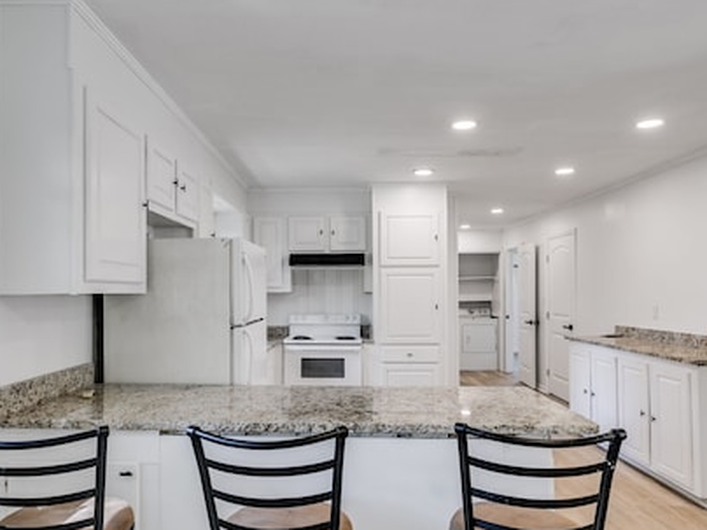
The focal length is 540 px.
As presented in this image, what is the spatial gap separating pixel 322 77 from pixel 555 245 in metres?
4.97

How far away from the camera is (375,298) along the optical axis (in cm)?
489

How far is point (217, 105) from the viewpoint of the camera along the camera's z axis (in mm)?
2893

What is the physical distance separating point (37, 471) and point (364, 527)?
107cm

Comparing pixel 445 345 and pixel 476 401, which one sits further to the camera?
pixel 445 345

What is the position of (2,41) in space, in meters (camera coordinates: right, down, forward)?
(-1.22, -0.78, 1.80)

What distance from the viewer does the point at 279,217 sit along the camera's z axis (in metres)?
5.22

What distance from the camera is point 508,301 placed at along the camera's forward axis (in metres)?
8.87

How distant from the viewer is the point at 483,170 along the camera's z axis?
4.58 metres

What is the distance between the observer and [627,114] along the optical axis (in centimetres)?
322

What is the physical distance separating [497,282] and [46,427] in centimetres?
798

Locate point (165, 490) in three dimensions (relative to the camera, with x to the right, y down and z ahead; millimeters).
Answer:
(-660, 789, 1807)

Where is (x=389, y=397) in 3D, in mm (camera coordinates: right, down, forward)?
(144, 556, 2232)

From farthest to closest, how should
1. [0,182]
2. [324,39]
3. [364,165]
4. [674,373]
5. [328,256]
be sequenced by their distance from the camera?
[328,256] > [364,165] > [674,373] > [324,39] > [0,182]

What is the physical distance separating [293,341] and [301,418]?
9.68ft

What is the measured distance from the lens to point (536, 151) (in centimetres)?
399

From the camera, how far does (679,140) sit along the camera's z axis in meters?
3.82

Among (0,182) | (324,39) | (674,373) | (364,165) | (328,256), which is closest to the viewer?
(0,182)

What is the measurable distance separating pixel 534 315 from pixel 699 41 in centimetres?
543

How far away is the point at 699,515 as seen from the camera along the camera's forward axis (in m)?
3.27

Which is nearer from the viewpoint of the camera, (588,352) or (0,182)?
(0,182)

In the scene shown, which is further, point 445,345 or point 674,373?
point 445,345

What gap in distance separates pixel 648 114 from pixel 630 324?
2.40 meters
